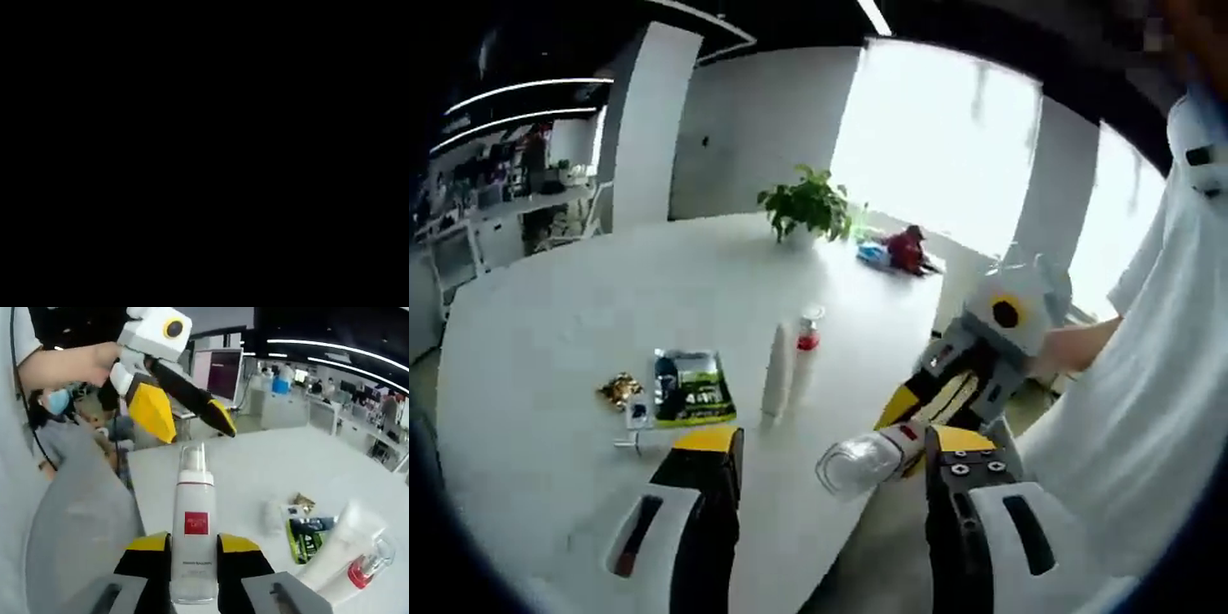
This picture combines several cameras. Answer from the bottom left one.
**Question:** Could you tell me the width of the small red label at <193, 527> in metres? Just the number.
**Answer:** 0.014

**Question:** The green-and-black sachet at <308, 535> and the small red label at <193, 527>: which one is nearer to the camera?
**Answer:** small red label

